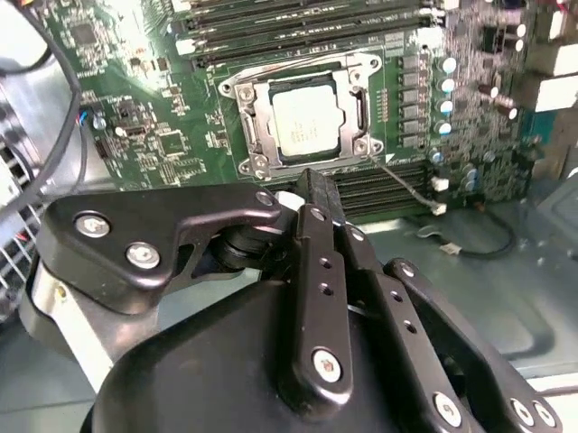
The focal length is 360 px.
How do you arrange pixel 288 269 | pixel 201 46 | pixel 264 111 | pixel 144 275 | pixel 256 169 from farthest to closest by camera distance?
pixel 256 169 → pixel 264 111 → pixel 201 46 → pixel 288 269 → pixel 144 275

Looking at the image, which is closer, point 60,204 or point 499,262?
point 60,204

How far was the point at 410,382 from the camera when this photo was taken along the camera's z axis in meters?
0.067

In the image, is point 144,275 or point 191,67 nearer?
point 144,275

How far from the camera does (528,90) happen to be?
0.218m

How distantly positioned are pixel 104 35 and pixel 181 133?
7.0 cm

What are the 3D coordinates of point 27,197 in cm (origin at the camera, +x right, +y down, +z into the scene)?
(-13.7, -0.9, 18.7)

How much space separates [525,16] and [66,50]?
0.274 metres

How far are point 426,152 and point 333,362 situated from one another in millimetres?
223

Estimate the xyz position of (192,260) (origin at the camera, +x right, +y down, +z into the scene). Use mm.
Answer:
(-26, 12, 97)

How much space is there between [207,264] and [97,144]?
0.179m

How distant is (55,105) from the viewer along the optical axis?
24.1 centimetres

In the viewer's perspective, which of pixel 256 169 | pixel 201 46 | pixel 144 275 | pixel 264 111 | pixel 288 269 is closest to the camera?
pixel 144 275

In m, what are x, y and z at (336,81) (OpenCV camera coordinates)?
(0.030, -0.082, 0.220)

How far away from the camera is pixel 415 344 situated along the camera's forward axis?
0.254 feet

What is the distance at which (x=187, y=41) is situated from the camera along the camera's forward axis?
7.72 inches

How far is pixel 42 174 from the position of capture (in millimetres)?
190

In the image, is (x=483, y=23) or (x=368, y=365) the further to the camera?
(x=483, y=23)

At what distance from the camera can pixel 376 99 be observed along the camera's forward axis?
0.766 feet

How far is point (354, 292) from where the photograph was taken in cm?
10.2

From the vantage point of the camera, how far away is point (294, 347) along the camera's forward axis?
0.207ft

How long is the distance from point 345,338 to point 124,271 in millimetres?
44

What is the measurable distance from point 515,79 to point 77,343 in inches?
10.69
